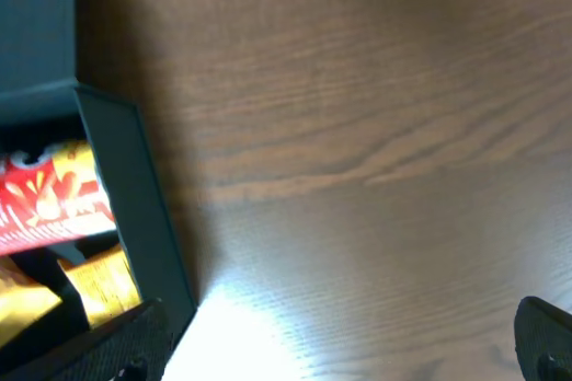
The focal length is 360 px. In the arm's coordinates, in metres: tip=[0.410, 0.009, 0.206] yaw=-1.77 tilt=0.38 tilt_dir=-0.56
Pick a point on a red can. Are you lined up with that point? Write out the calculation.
Red can: at (48, 198)
Spot straight below the gripper: (302, 218)
Gap right in the picture ~ -0.160 m
Gap up in the picture ~ 0.022 m
Picture right, in the arm's axes = (cos(yaw), sin(yaw)) = (cos(-1.77), sin(-1.77)) = (-0.198, -0.980)
Picture up, in the arm's axes = (-sin(yaw), cos(yaw)) = (0.980, -0.198)
Move = gap right * picture right + gap up * picture up = -0.160 * (-0.198, -0.980) + 0.022 * (0.980, -0.198) = (0.053, 0.152) m
Goal = tip + move = (0.410, 0.009) + (0.053, 0.152) = (0.463, 0.161) m
Distance to move = sqrt(0.053**2 + 0.152**2) = 0.161 m
Lined up (within 0.02 m)? 0.161 >= 0.02, so no
